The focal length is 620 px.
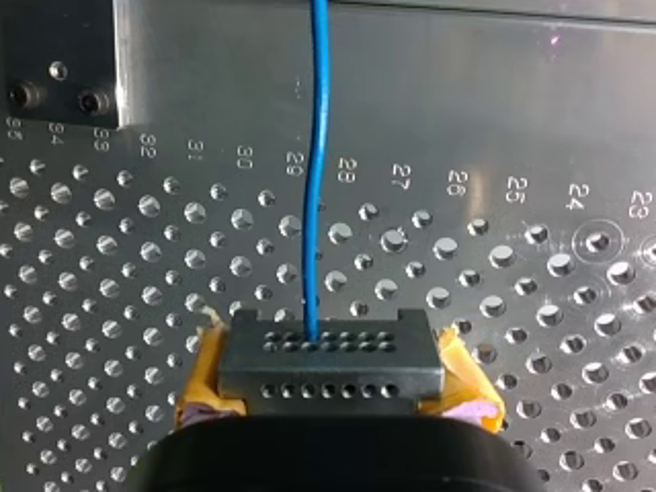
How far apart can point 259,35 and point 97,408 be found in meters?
0.189

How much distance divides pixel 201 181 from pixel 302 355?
0.469 feet

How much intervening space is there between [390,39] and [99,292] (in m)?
0.162

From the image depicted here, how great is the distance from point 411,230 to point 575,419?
0.098 meters

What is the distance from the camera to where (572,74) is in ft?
0.662

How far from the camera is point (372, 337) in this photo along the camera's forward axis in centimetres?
11.9

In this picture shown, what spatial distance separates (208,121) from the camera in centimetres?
23.4

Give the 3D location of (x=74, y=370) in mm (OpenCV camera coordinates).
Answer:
(-119, 58, 287)

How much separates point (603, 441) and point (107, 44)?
24.1 cm

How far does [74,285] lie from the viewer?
0.893ft

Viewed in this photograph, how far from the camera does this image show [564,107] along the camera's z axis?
0.205 metres

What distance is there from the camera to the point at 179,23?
0.225 meters

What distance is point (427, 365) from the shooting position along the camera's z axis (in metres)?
0.111

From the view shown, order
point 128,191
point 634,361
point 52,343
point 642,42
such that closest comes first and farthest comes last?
point 642,42, point 634,361, point 128,191, point 52,343

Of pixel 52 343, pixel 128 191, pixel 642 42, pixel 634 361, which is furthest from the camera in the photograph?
pixel 52 343

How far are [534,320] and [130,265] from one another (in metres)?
0.166

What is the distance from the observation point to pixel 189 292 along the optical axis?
0.259 meters

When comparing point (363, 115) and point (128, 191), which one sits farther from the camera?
point (128, 191)

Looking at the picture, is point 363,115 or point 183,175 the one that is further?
point 183,175

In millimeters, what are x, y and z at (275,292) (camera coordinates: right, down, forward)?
(-21, 19, 250)

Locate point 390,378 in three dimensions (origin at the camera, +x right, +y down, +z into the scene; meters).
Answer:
(0.011, 0.024, 0.111)

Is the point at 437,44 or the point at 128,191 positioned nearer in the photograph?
the point at 437,44

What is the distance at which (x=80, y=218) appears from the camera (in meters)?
0.262
